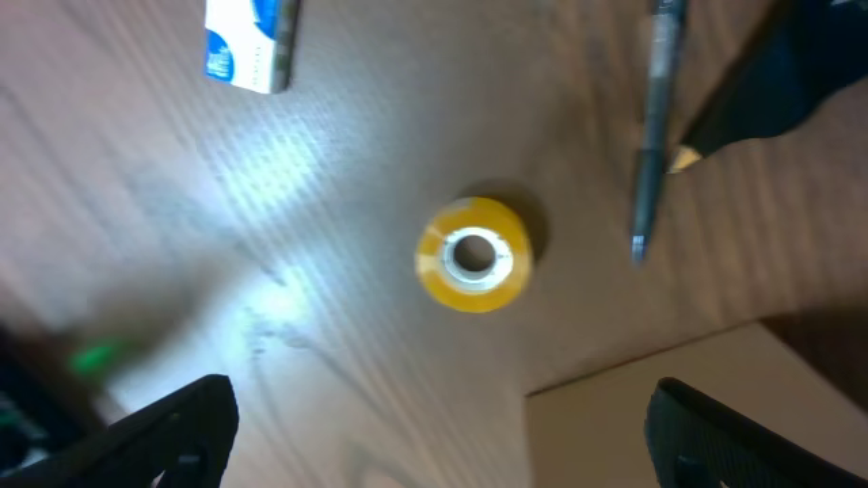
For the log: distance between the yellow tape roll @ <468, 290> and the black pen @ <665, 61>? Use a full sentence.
The distance from the yellow tape roll @ <468, 290> to the black pen @ <665, 61> is 13.5 centimetres.

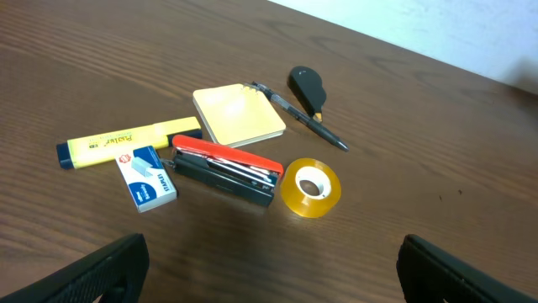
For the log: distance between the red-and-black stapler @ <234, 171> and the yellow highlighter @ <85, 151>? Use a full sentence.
The distance from the red-and-black stapler @ <234, 171> to the yellow highlighter @ <85, 151> is 12.1 centimetres.

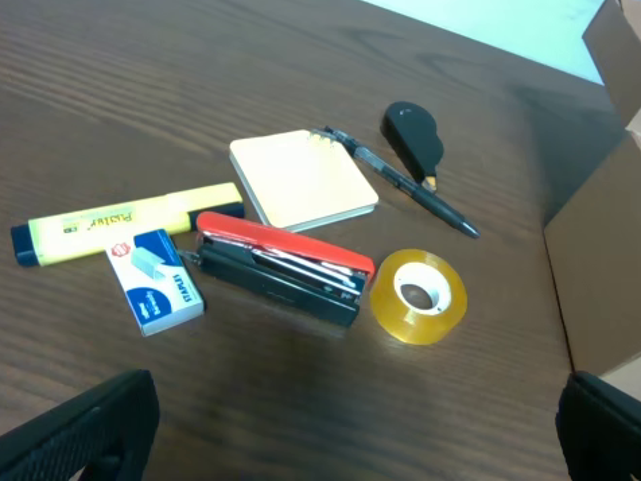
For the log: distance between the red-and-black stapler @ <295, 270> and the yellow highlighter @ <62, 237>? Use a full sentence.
The distance from the red-and-black stapler @ <295, 270> to the yellow highlighter @ <62, 237> is 11.9 centimetres.

